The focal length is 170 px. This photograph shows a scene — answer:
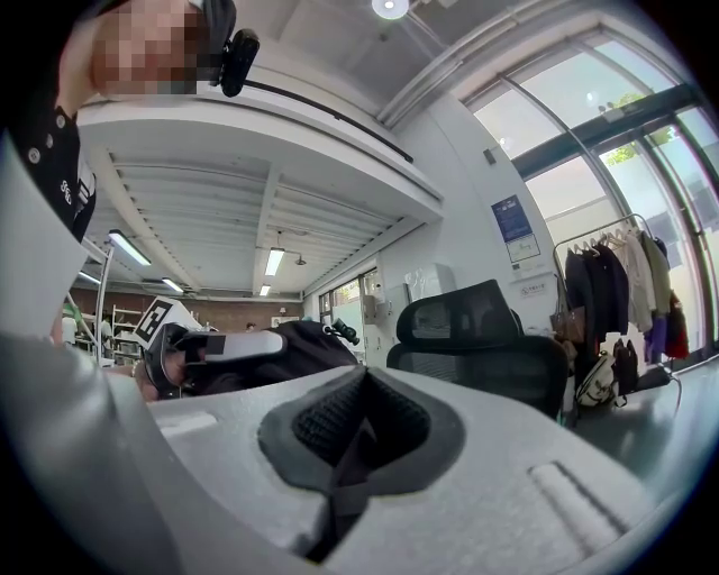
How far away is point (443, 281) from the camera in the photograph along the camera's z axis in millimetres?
1727

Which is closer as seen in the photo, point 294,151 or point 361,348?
point 294,151

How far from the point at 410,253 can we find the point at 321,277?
308.1cm

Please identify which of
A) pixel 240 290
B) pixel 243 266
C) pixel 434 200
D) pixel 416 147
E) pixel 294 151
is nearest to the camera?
pixel 294 151

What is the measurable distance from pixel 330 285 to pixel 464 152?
4.034 meters

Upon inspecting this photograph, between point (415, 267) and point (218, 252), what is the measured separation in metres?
3.644

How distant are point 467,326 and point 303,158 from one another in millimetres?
1538

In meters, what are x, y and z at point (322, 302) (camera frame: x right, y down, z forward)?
(-1.196, 0.603, 4.934)

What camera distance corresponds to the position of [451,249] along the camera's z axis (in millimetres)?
1972

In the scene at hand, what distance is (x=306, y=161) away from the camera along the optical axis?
3.876 ft

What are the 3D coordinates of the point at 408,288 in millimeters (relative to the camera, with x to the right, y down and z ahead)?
(539, 69, 2004)

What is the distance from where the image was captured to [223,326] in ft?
13.790

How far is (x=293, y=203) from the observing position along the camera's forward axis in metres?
1.974

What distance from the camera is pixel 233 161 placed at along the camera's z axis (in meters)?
1.193

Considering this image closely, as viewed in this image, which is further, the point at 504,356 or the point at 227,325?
the point at 227,325

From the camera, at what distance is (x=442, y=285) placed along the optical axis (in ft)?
5.514

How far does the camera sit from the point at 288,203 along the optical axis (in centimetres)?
195.4
